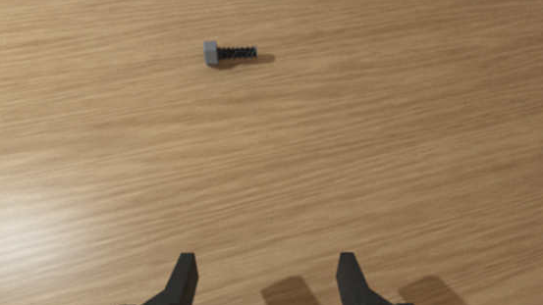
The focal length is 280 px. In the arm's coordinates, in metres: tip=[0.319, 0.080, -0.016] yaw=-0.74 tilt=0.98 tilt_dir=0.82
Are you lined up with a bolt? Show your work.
Bolt: pixel (225, 54)
Going straight down, the gripper lands at: (266, 270)
Offset right in the image ≈ -0.038 m
Offset up in the image ≈ 0.172 m
Image right, in the arm's axes = (cos(yaw), sin(yaw)) = (cos(-0.74), sin(-0.74)) = (0.738, -0.674)
Image up, in the arm's axes = (-sin(yaw), cos(yaw)) = (0.674, 0.738)
Move = offset right × image right + offset up × image up = -0.038 × (0.738, -0.674) + 0.172 × (0.674, 0.738) = (0.088, 0.153) m
Target = tip + move = (0.319, 0.080) + (0.088, 0.153) = (0.407, 0.233) m
Distance to move = √(0.088² + 0.153²) = 0.177 m
Lined up (within 0.02 m)? 0.177 ≥ 0.02, so no
